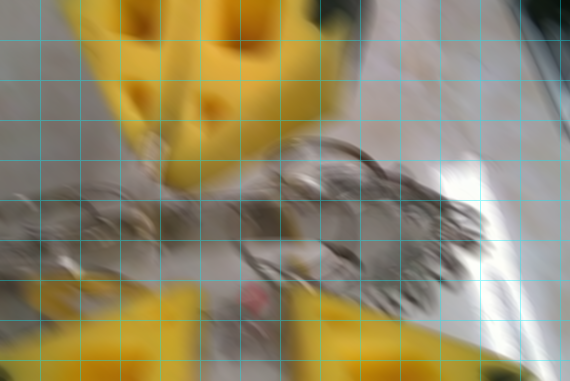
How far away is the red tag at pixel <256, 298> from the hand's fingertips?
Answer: 209 mm
